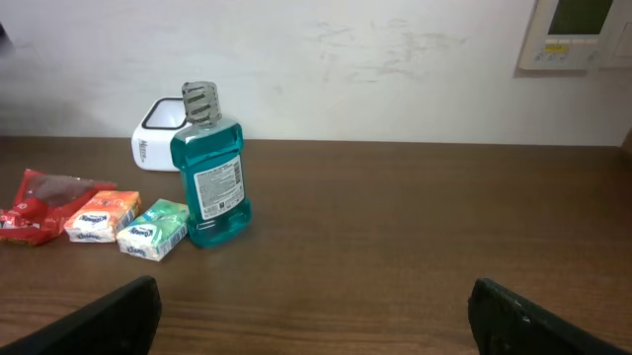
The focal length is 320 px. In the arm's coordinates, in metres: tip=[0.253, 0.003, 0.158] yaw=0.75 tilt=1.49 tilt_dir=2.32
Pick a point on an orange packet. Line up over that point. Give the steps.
Orange packet: pixel (109, 212)
Going straight down, the gripper lands: below the image
Gap right in the image ≈ -0.240 m
Gap up in the image ≈ 0.236 m
Image right, in the arm's axes = (cos(yaw), sin(yaw)) = (cos(0.75), sin(0.75)) = (0.732, 0.682)
Image up, in the arm's axes = (-sin(yaw), cos(yaw)) = (-0.682, 0.732)
Move = gap right × image right + gap up × image up = -0.240 × (0.732, 0.682) + 0.236 × (-0.682, 0.732) = (-0.337, 0.009) m
New position = tip + move = (0.253, 0.003) + (-0.337, 0.009) = (-0.084, 0.012) m
Distance to move = √((-0.337)² + 0.009²) = 0.337 m
Lined up already (within 0.02 m)? 0.337 ≥ 0.02, so no
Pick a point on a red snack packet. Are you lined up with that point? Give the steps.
Red snack packet: pixel (53, 195)
Going straight down, the gripper lands: below the image
Gap right in the image ≈ -0.321 m
Gap up in the image ≈ 0.261 m
Image right, in the arm's axes = (cos(yaw), sin(yaw)) = (cos(0.75), sin(0.75)) = (0.732, 0.682)
Image up, in the arm's axes = (-sin(yaw), cos(yaw)) = (-0.682, 0.732)
Move = gap right × image right + gap up × image up = -0.321 × (0.732, 0.682) + 0.261 × (-0.682, 0.732) = (-0.413, -0.028) m
New position = tip + move = (0.253, 0.003) + (-0.413, -0.028) = (-0.160, -0.025) m
Distance to move = √((-0.413)² + (-0.028)²) = 0.414 m
Lined up (within 0.02 m)? 0.414 ≥ 0.02, so no
